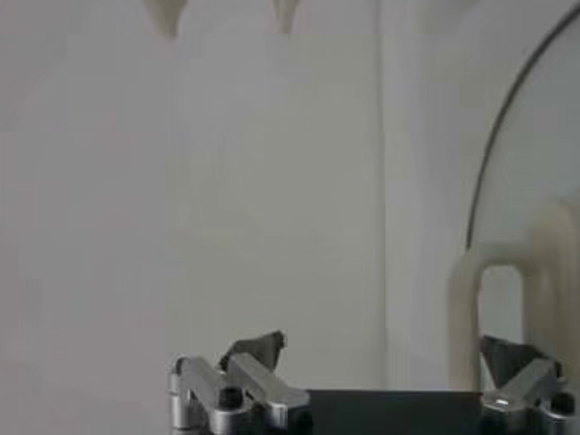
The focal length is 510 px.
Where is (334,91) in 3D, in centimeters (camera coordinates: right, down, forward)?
(5.2, -14.4, 57.5)

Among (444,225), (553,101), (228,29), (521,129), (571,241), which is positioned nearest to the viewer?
(571,241)

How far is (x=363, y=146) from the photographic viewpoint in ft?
1.885

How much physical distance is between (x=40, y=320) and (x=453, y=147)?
0.478 m

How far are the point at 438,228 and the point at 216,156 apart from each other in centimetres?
28.2

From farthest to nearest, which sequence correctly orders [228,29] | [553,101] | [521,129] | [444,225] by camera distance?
[228,29] > [444,225] > [521,129] > [553,101]

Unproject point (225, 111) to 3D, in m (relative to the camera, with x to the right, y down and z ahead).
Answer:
(-0.069, -0.118, 0.578)

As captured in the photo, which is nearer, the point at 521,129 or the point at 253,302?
the point at 521,129

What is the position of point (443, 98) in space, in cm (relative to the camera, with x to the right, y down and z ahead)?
(11.8, -9.2, 37.6)

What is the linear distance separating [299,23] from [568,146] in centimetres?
41.7

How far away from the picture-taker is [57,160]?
1.912 feet

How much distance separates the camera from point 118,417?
1.922ft

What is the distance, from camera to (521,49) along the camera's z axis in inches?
10.09

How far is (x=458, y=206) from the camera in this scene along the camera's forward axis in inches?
13.92

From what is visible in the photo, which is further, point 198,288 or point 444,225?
point 198,288

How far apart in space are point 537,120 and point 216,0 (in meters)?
0.434

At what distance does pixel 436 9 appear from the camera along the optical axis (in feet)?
1.242

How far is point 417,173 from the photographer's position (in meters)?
0.444

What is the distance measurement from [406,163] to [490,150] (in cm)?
17.5

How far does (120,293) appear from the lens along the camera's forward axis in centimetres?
58.4

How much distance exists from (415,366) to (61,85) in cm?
47.4

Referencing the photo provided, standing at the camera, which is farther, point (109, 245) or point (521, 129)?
point (109, 245)

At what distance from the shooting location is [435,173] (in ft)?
1.307
